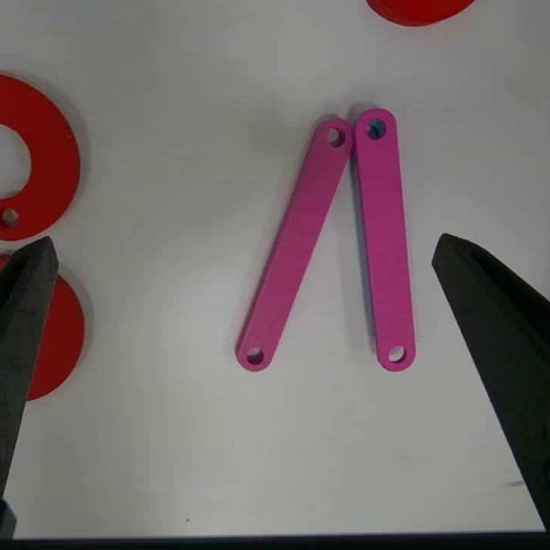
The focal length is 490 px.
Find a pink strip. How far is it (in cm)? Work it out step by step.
Pixel: (327, 155)
Edges: (249, 369), (340, 119)
Apparent span = √((340 − 249)² + (369 − 119)²) = 266 px
Actual span ≈ 12.8 cm
Distance from the camera = focal length × actual span ÷ apparent span = 490 × 12.8 ÷ 266 = 23.6 cm
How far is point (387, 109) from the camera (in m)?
0.24
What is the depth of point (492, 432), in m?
0.28
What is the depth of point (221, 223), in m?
0.24
